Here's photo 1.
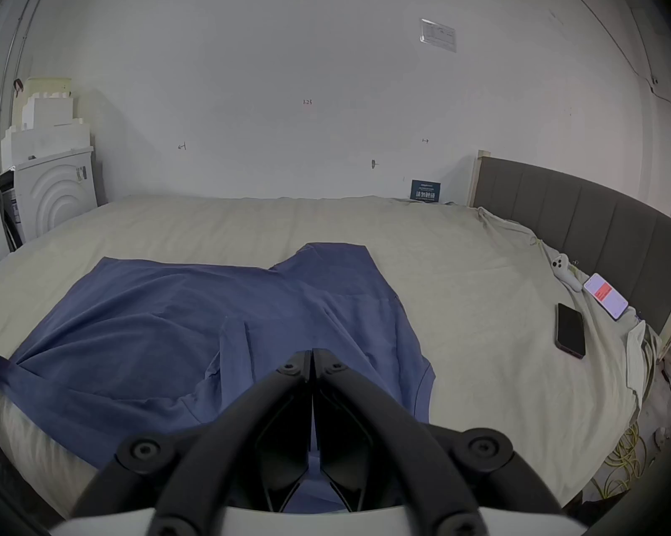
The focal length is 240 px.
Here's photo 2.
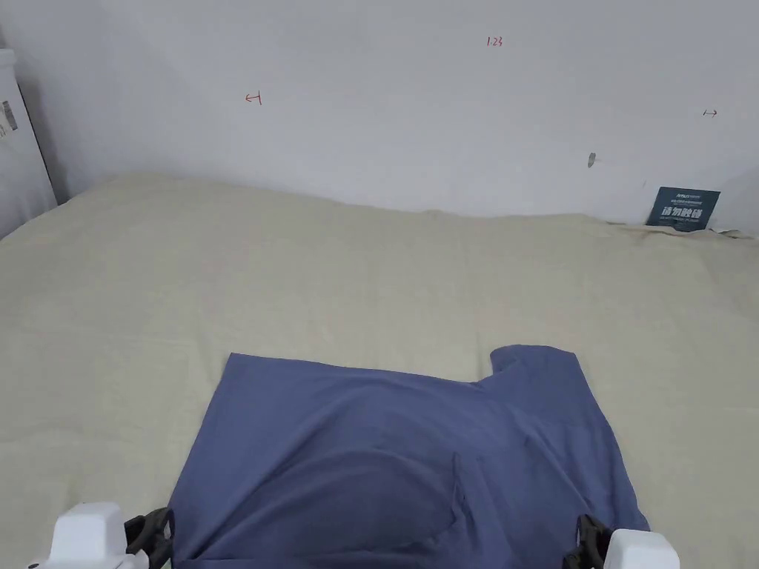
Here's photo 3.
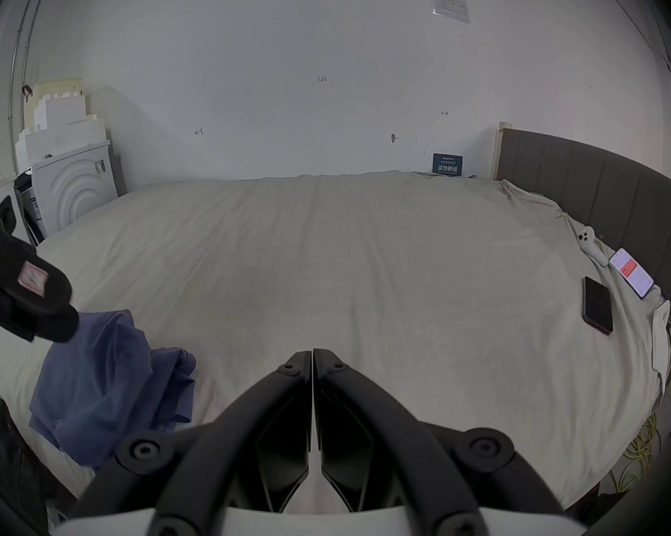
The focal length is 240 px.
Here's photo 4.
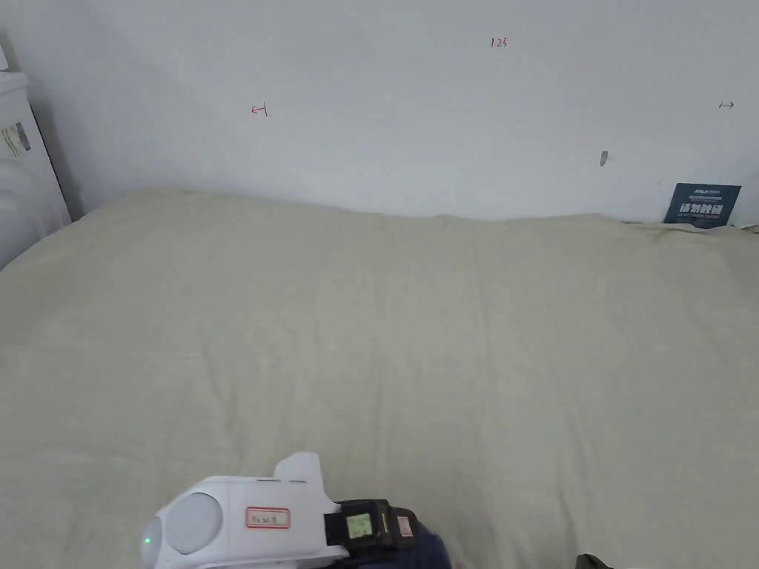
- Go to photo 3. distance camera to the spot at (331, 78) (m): 0.847
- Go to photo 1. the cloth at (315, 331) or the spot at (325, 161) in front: cloth at (315, 331)
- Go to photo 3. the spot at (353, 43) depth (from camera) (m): 0.749
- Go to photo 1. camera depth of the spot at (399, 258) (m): 0.536
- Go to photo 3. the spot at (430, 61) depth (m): 0.787
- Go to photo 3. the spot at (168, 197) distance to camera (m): 0.748
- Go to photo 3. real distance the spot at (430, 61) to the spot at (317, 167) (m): 0.793
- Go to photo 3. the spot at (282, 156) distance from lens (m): 1.038
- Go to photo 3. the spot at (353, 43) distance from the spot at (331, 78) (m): 0.214
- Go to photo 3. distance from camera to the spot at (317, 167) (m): 1.074
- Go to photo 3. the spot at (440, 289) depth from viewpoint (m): 0.339
